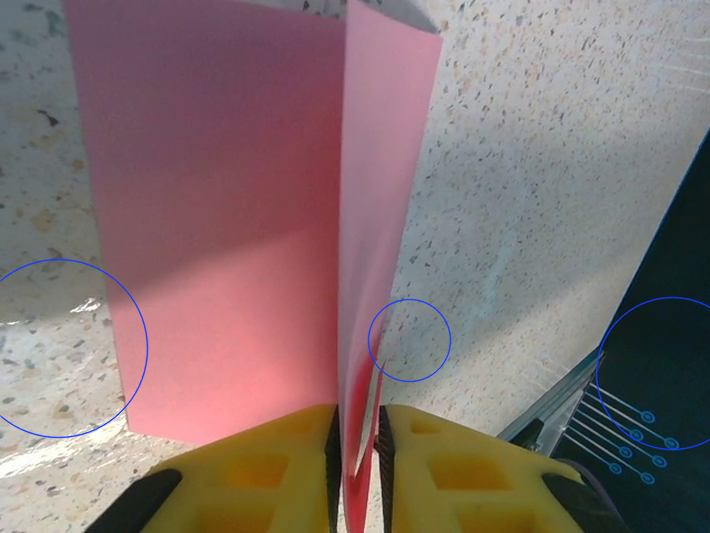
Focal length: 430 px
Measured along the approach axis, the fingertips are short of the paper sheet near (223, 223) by 0.031 m.
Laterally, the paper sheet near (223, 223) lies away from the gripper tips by 0.034 m left.
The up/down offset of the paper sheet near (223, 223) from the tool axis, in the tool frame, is 0.034 m up.
